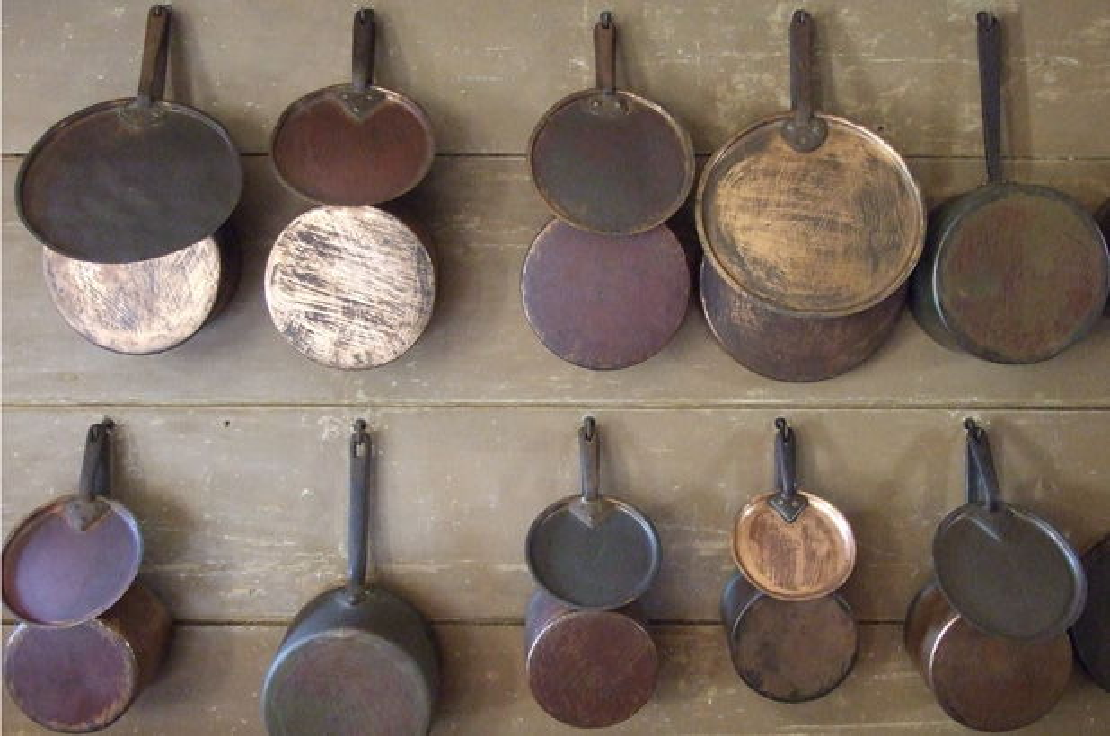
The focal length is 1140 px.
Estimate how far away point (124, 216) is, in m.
1.283
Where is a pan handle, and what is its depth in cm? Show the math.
Location: (358, 514)
Endpoints: (354, 604), (360, 419)
Size in the image = √((360 − 354)² + (604 − 419)²) = 185 px
Physical size ≈ 22.2 cm
Distance from the camera = focal length × physical size ÷ size in the image = 1140 × 22.2 ÷ 185 = 136.8 cm
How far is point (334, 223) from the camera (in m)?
1.319
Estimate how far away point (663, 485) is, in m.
1.418
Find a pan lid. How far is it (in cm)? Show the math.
Location: (611, 153)
Endpoints: (595, 26), (633, 232)
Size in the image = √((633 − 595)² + (232 − 26)²) = 209 px
Physical size ≈ 24.3 cm
Distance from the camera = focal length × physical size ÷ size in the image = 1140 × 24.3 ÷ 209 = 132.5 cm
